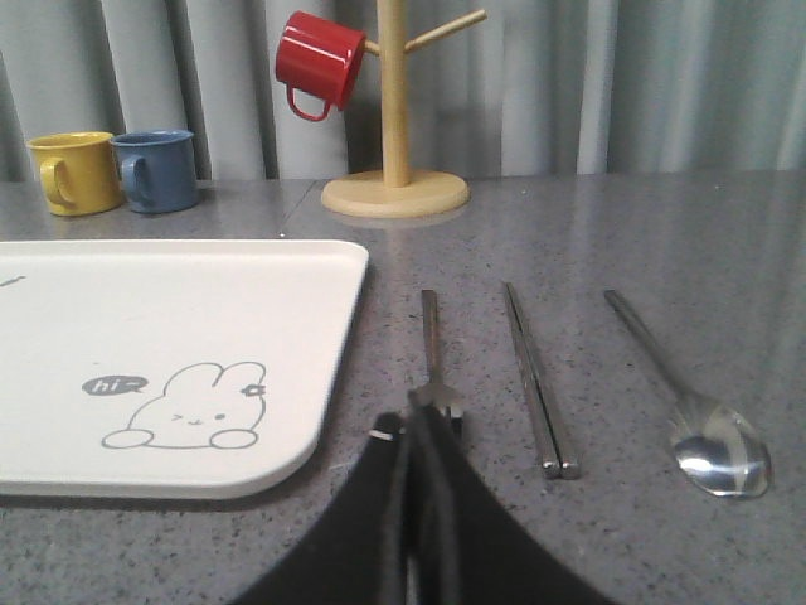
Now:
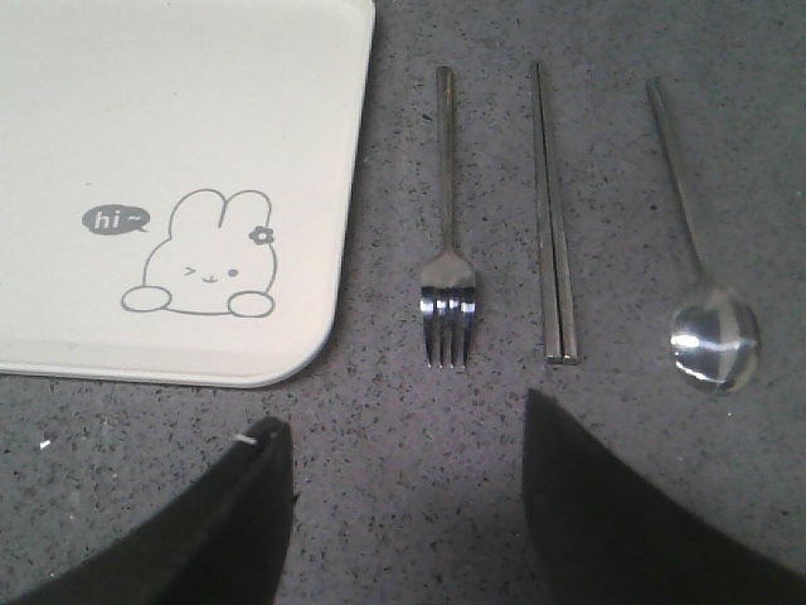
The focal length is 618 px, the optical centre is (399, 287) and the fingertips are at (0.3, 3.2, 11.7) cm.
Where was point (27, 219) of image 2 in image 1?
[29, 387]
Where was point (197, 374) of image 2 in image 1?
[164, 494]
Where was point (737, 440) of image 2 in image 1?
[772, 538]
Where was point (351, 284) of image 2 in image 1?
[339, 423]
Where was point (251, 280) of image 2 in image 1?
[237, 421]
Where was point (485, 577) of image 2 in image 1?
out of view
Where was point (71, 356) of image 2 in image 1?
[35, 484]
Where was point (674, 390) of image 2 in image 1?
[689, 497]
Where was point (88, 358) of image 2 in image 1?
[53, 483]
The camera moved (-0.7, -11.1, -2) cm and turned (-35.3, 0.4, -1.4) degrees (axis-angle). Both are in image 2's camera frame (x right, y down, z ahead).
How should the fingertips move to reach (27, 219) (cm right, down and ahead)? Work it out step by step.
Same point in image 1: (29, 387)
Lens distortion: small
With the camera's turn undone = (29, 387) rotated by (35.3, -0.4, 1.4) degrees = (-14, -27)
Shift in y = -27 - 219 = -246 px
Pixels from centre = -27 - 287 = -314 px
Depth = (focal length × move down - pixels from centre × move ahead) / shift = (618 × (-11.1) - (-314) × (-2)) / (-246) = (-6859.8 - 628) / (-246) = -7487.8 / (-246) = 30.4 cm
Right of the camera ≈ -18.1 cm
Down from the camera ≈ -3.3 cm
From the fingertips = (right, down, depth) - fingertips = (-18.1, -3.3, 30.4) - (0.3, 3.2, 11.7) = (-18.4, -6.5, 18.7) cm
Between the fingers? no
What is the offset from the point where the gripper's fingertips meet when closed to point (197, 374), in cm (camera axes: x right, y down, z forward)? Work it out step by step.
Same point in image 1: (164, 494)
Lens distortion: small
With the camera's turn undone = (164, 494) rotated by (35.3, -0.4, 1.4) degrees = (160, 95)
Shift in y = 95 - 374 = -279 px
Pixels from centre = 95 - 287 = -192 px
Depth = (focal length × move down - pixels from centre × move ahead) / shift = (618 × (-11.1) - (-192) × (-2)) / (-279) = (-6859.8 - 384) / (-279) = -7243.8 / (-279) = 26.0 cm
Right of the camera = (x - centre x) × depth / focal length = (197 - 399) × 26.0 / 618 = -8.5 cm
Down from the camera = (y - centre y) × depth / focal length = (374 - 287) × 26.0 / 618 = 3.7 cm
From the fingertips = (right, down, depth) - fingertips = (-8.5, 3.7, 26.0) - (0.3, 3.2, 11.7) = (-8.8, 0.5, 14.3) cm
Between the fingers? no
